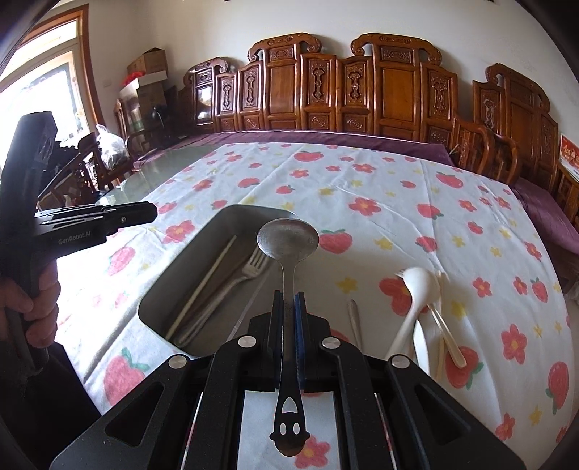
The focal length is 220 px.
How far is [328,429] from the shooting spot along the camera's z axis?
5.54 inches

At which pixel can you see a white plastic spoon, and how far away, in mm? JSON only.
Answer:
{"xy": [416, 289], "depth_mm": 210}

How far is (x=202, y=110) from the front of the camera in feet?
4.882

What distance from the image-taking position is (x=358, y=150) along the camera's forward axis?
584 millimetres

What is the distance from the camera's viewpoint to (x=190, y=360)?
0.220 feet

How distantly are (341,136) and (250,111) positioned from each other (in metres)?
0.694

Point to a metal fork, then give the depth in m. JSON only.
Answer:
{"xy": [250, 269], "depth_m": 0.290}

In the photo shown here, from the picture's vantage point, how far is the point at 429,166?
1.598ft

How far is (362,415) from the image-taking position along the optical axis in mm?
45

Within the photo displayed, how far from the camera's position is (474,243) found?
0.895 feet

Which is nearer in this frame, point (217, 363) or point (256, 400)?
point (217, 363)

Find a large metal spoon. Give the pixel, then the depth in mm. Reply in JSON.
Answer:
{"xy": [288, 240], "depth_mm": 154}

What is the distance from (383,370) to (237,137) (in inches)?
56.92

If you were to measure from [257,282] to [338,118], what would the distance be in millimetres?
1188

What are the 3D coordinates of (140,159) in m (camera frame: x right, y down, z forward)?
(-1.107, -0.636, 1.313)

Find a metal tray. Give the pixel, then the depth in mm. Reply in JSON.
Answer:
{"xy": [170, 275], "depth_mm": 238}

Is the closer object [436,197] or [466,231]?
[466,231]

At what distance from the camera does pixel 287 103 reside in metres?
1.197

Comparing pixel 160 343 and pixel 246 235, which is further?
pixel 246 235

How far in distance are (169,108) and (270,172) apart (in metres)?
1.768

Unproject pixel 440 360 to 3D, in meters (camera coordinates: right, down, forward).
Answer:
(0.155, 0.119, 0.165)

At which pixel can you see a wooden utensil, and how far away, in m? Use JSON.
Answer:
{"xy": [449, 336], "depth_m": 0.177}
